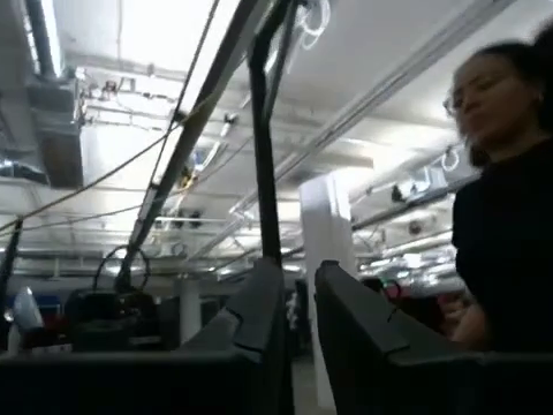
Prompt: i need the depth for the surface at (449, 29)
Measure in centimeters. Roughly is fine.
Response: approximately 258 cm

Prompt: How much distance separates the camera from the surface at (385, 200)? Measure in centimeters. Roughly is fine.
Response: approximately 511 cm

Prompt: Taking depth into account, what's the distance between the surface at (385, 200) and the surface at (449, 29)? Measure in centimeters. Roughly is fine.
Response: approximately 278 cm

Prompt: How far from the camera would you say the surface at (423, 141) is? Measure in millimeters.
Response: approximately 4120 mm

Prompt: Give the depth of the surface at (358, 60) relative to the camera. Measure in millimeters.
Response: approximately 2965 mm

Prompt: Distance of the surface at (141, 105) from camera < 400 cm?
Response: yes

